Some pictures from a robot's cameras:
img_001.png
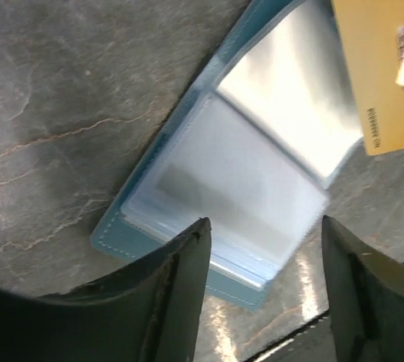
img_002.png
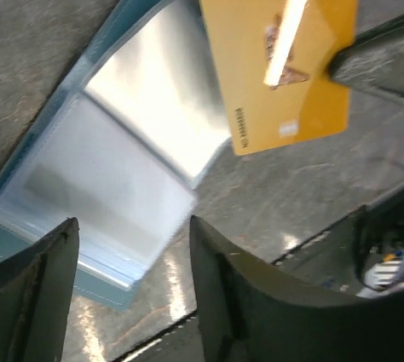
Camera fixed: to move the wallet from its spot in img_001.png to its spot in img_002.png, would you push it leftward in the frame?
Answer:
Yes
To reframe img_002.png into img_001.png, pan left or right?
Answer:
Left
